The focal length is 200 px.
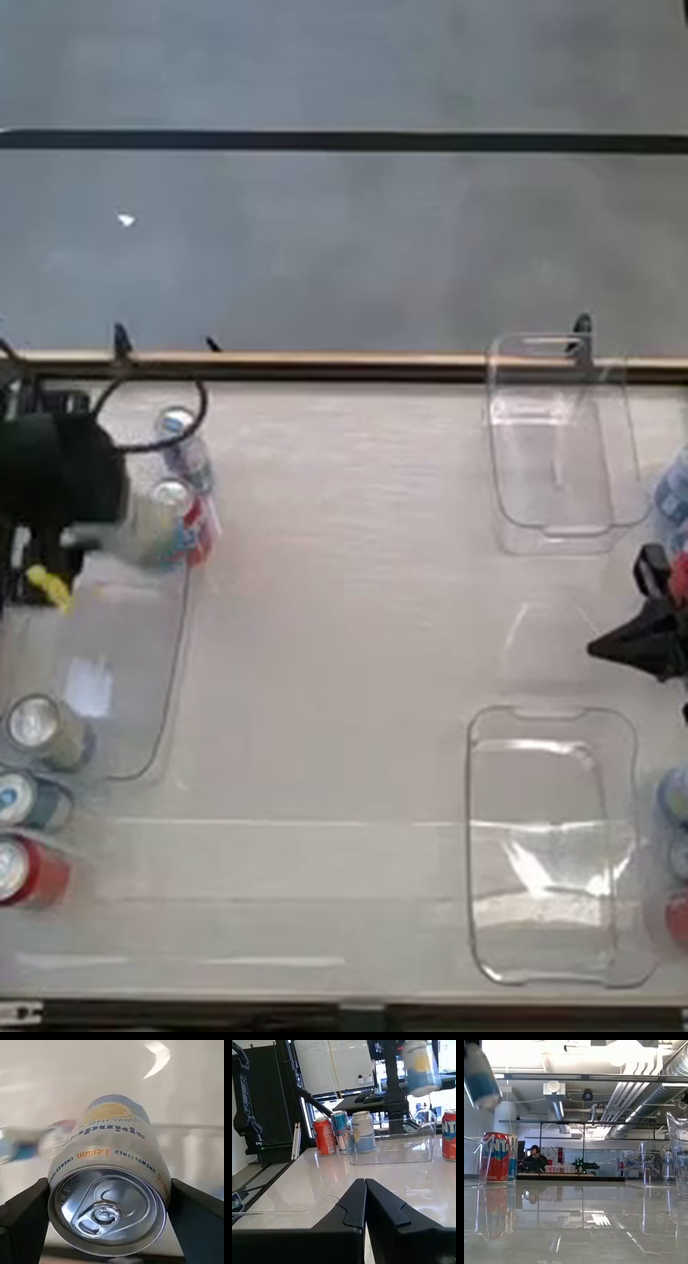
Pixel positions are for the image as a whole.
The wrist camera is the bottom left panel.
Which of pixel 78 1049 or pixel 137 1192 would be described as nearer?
pixel 137 1192

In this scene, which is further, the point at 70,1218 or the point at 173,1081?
the point at 173,1081

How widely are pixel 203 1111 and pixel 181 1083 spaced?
6.1cm

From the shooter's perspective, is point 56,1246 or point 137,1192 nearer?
point 137,1192

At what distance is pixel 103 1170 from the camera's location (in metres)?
0.09

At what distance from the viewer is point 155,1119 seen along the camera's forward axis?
1.205ft

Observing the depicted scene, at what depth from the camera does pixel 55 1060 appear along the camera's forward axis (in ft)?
1.27

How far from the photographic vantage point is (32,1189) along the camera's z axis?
86 mm

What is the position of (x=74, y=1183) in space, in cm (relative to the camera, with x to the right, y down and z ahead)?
(-1.7, 1.4, 8.9)

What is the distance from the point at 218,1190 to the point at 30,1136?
333mm

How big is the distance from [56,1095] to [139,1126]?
0.32 metres

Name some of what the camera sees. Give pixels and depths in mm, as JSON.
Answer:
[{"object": "spindrift lemon can", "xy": [107, 1189], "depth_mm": 90}]

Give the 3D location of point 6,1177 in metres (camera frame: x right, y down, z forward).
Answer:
(-0.231, 0.057, 0.419)

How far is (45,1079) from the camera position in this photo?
394 mm

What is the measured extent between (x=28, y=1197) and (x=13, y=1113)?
1.269ft

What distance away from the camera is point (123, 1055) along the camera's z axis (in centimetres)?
36.9

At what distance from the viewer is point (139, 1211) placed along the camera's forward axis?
9.4 cm

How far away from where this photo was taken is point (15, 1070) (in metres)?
0.40
